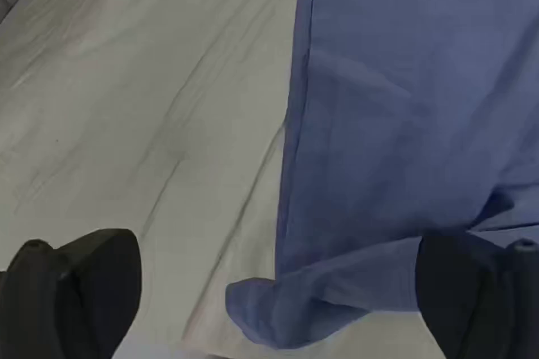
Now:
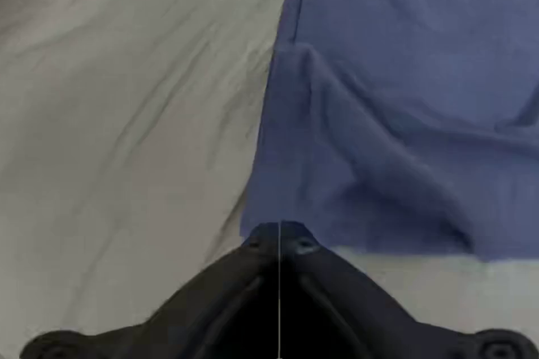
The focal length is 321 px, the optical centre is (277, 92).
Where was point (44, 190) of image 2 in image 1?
[114, 149]
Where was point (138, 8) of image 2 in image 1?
[179, 5]
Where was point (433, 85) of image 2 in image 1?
[437, 22]
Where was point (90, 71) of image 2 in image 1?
[146, 56]
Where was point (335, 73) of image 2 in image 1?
[350, 24]
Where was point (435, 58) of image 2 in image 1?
[436, 2]
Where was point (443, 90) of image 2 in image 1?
[447, 24]
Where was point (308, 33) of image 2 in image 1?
out of view
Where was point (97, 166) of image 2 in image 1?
[159, 122]
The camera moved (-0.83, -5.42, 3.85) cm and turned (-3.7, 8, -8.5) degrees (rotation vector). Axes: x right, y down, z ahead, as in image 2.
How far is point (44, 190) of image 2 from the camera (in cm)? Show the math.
In image 1: (114, 149)
Lens distortion: too large to triangulate
Estimated depth ≈ 16.4 cm
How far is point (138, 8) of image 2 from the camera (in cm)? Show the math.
In image 1: (179, 5)
Lens distortion: too large to triangulate
Estimated depth ≈ 25.1 cm
